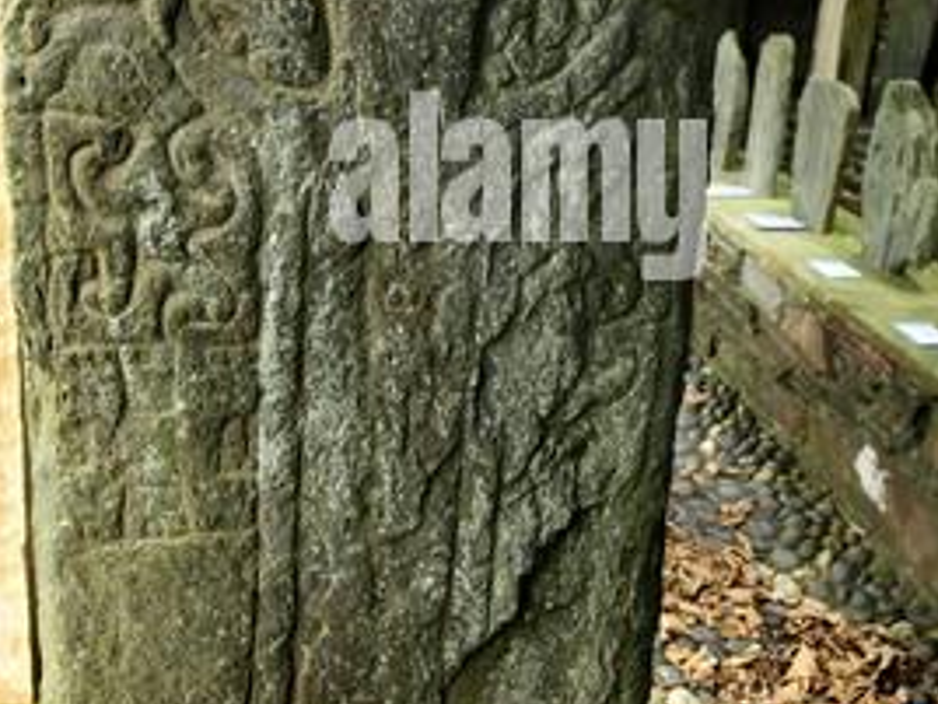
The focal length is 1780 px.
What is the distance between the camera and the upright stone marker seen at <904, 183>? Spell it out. four hundred eighty-seven centimetres
